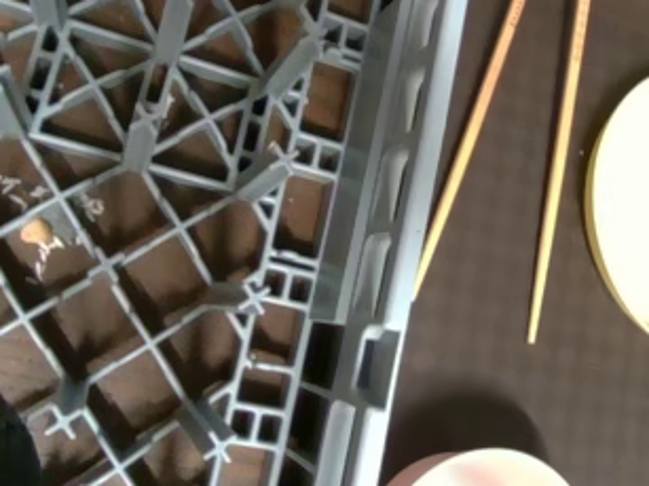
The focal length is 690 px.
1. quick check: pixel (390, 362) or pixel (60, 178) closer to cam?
pixel (390, 362)
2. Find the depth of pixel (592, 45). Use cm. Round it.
42 centimeters
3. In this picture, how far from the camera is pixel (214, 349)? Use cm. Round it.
33 centimeters
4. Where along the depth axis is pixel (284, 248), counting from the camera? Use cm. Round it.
34 centimeters
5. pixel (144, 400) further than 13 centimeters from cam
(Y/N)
Y
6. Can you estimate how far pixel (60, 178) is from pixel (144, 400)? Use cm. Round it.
11 centimeters
